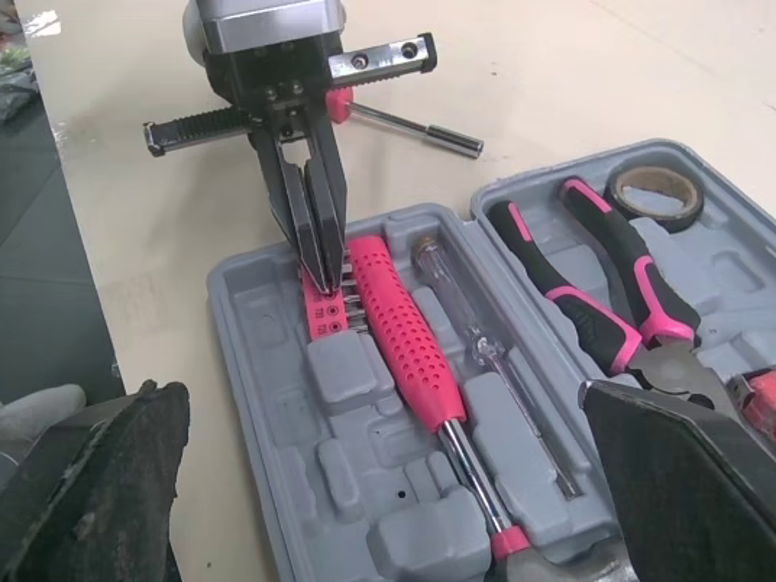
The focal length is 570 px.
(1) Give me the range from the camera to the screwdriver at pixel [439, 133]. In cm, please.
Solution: 32.8 centimeters.
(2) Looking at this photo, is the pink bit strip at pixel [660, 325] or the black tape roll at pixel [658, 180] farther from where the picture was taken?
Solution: The black tape roll.
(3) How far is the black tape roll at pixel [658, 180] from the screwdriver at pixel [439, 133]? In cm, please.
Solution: 11.9 centimeters.
